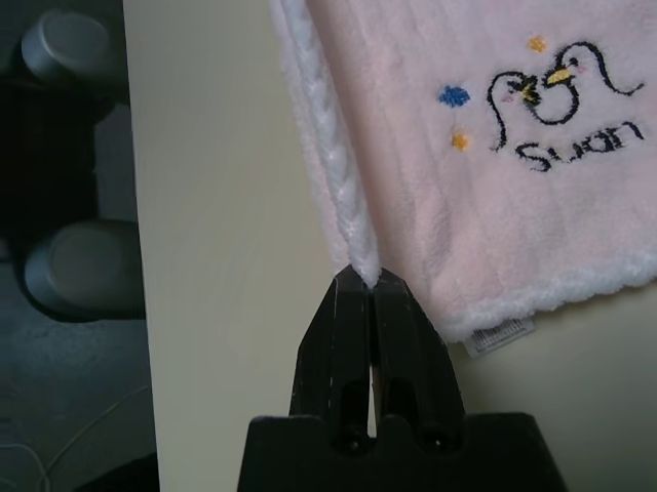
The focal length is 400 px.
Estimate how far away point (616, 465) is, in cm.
12.0
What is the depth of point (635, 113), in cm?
12.7
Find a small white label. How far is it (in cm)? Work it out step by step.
Position in the image: (497, 336)
Edge pixels: (466, 349), (531, 320)
Size in the image = sqrt((531 - 466)**2 + (349 - 320)**2) = 71 px
True size ~ 2.3 cm
Depth = focal length * true size / size in the image = 400 * 2.3 / 71 = 13.0 cm
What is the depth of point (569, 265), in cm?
12.4
